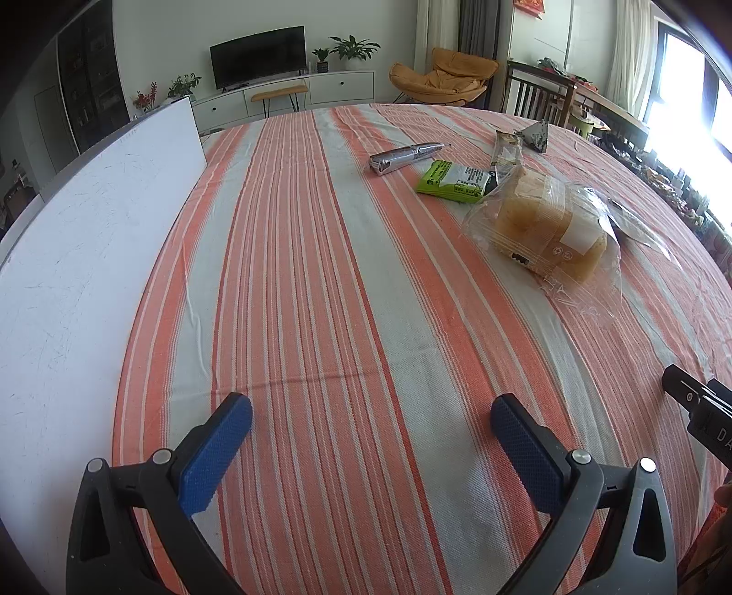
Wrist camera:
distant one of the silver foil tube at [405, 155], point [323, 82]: point [323, 82]
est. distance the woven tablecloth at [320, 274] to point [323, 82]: 2.67 meters
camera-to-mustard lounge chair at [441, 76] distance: 1.47 meters
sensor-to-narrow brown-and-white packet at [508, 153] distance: 0.25 meters
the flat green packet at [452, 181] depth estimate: 0.20 meters
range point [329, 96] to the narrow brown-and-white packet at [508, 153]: 2.53 meters
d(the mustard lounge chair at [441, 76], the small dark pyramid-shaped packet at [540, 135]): 1.91 meters
